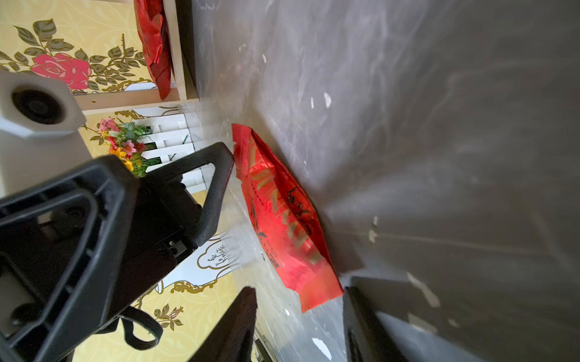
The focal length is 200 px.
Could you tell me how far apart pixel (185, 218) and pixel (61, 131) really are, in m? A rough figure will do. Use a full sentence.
Pixel (61, 131) lies at a distance from pixel (185, 218) of about 0.09 meters.

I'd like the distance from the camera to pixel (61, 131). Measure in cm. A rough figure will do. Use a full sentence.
From where the picture was taken, pixel (61, 131) is about 13 centimeters away.

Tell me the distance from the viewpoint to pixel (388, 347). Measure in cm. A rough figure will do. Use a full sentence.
Pixel (388, 347) has a depth from the camera of 6 centimeters.

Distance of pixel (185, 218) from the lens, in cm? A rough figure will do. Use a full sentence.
In this image, the depth of pixel (185, 218) is roughly 16 centimeters.

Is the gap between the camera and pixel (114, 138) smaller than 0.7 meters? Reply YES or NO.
YES

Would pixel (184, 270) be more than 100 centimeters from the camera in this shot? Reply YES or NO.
NO

